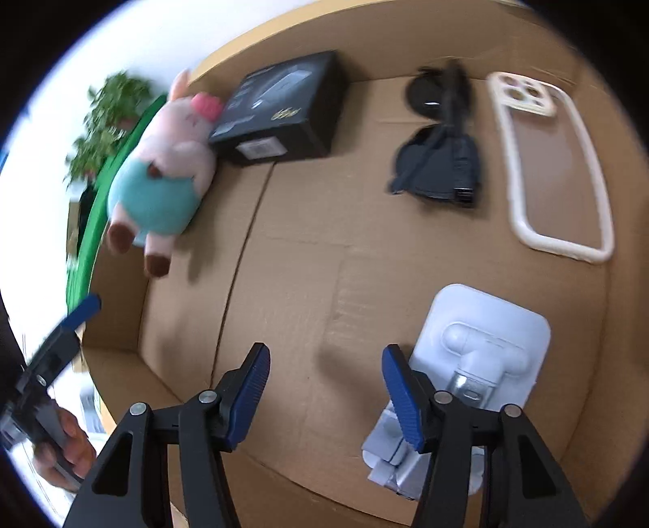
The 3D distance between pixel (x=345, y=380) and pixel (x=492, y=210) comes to 0.129 m.
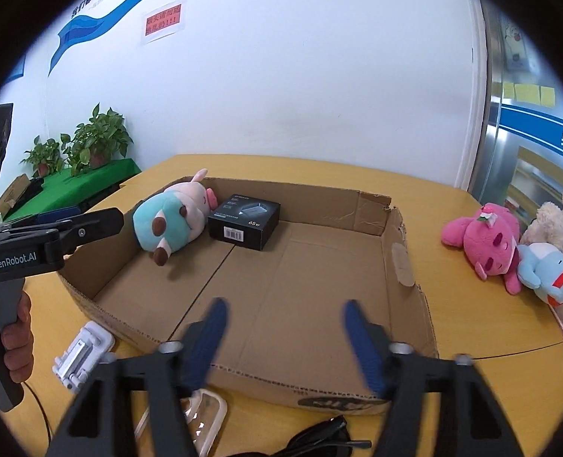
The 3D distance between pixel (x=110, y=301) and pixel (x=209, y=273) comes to 0.168 m.
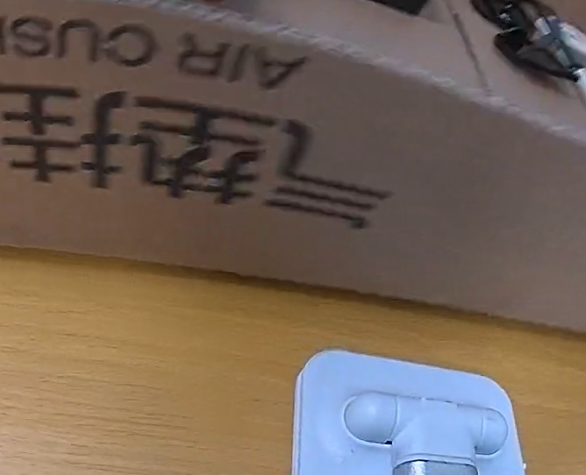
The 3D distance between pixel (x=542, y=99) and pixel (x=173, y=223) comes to 0.271 m.
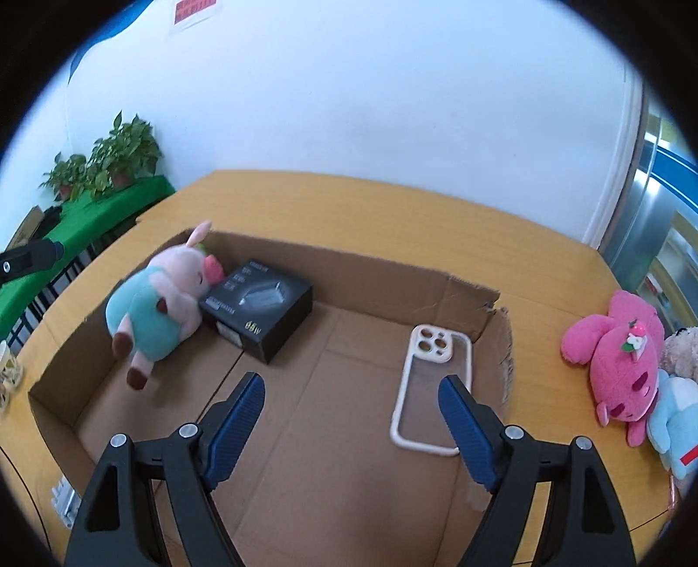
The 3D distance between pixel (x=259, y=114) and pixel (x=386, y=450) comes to 0.911 m.
